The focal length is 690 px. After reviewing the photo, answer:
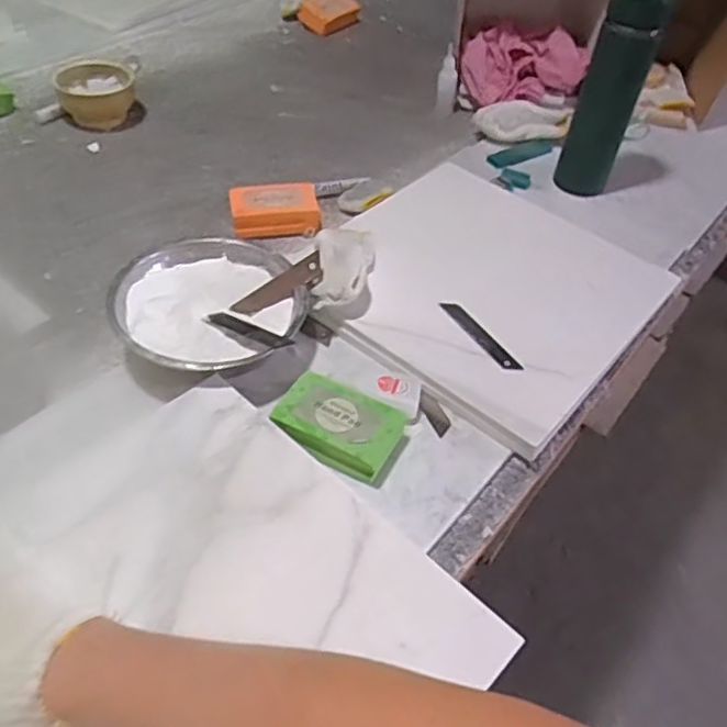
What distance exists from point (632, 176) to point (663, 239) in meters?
0.143

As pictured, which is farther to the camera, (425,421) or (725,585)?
(725,585)

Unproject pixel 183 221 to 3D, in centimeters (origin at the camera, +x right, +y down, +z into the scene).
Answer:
(-19.6, -15.6, 75.2)

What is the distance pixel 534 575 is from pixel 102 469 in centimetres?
102.4

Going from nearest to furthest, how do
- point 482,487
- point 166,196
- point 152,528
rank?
point 152,528, point 482,487, point 166,196

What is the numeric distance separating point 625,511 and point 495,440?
101.5 centimetres

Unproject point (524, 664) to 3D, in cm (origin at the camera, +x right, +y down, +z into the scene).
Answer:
(28.2, 52.9, 120.7)

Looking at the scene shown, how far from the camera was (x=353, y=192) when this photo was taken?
79.4cm

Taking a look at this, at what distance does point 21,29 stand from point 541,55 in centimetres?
75.8

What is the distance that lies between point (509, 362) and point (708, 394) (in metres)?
1.341

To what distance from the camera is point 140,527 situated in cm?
45.5

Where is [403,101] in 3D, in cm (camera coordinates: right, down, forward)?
(5.7, -37.4, 98.2)

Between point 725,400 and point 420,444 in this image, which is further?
point 725,400

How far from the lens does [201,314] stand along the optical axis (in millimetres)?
605

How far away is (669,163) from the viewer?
0.917 meters

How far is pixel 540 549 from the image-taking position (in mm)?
1358

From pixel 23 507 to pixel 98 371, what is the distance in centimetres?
16.1

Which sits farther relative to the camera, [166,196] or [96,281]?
[166,196]

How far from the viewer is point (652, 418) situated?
1.604 m

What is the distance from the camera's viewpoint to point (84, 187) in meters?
0.782

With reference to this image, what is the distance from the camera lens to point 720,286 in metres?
1.931

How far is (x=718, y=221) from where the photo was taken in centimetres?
85.5

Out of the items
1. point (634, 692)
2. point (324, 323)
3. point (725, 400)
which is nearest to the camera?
point (324, 323)
